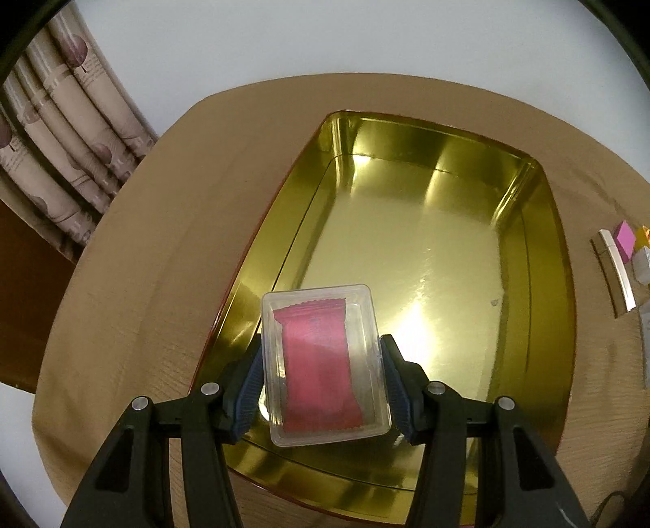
> How much distance separates the camera from the spot at pixel 281,225?
[a] 66.8 cm [b] 31.1 cm [c] 14.5 cm
[c]
> Can you tell how far the spot at pixel 170,111 is from the camera?
[a] 78.4 cm [b] 199.5 cm [c] 49.2 cm [d] 125.1 cm
[c]
> Depth to the spot at pixel 207,161, please.
[a] 12.4 cm [b] 26.3 cm
[b]
